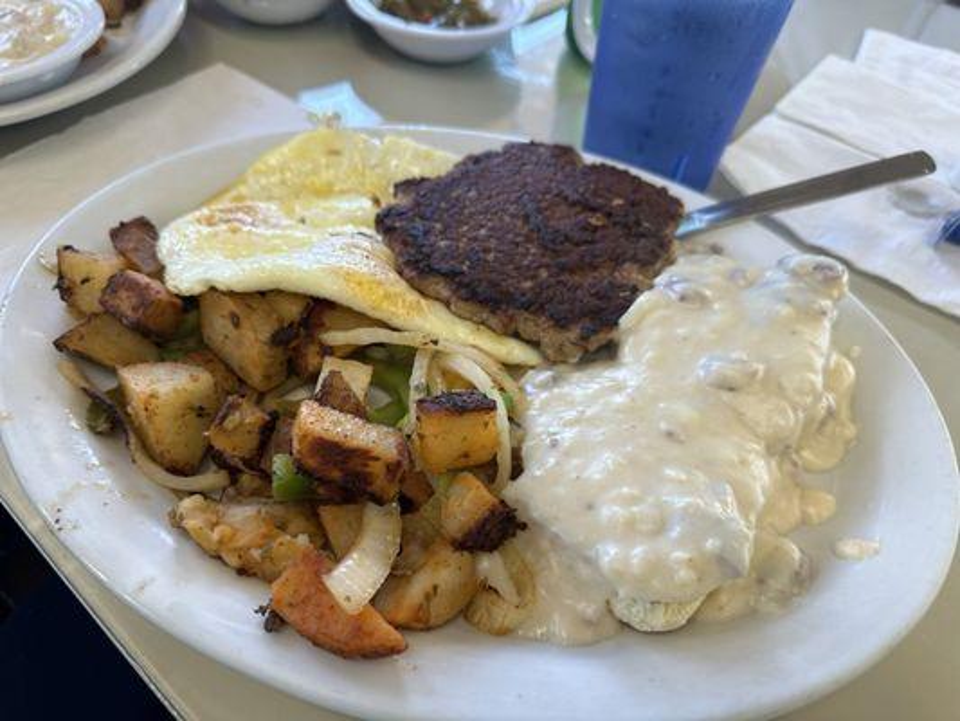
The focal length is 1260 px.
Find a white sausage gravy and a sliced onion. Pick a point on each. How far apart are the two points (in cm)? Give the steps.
White sausage gravy: at (685, 453), depth ≈ 34.3 cm
Sliced onion: at (427, 345), depth ≈ 37.6 cm
Gap in the image plane ≈ 7.7 cm
Depth gap = 37.6 - 34.3 = 3.3 cm
Distance = √(gap in the image plane² + depth gap²) = √(7.7² + 3.3²) = 8.4 cm
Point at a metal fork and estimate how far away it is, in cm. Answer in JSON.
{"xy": [809, 191], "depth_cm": 42.3}
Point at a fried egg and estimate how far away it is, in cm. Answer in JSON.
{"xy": [319, 237], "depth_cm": 40.1}
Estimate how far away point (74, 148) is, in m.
0.468
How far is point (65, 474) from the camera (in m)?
0.332
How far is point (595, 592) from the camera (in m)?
0.330
